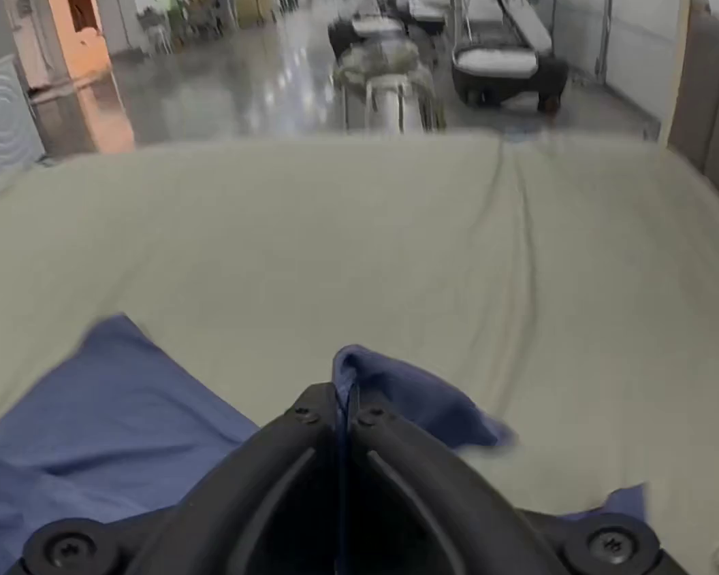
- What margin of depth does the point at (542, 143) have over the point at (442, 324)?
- 30.3 cm.
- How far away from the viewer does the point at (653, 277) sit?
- 43.8 cm.
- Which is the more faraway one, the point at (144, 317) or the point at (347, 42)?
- The point at (347, 42).
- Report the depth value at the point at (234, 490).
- 6.6 cm.
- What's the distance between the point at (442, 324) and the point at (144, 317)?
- 36.2 cm.
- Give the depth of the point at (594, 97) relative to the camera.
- 219.3 cm.
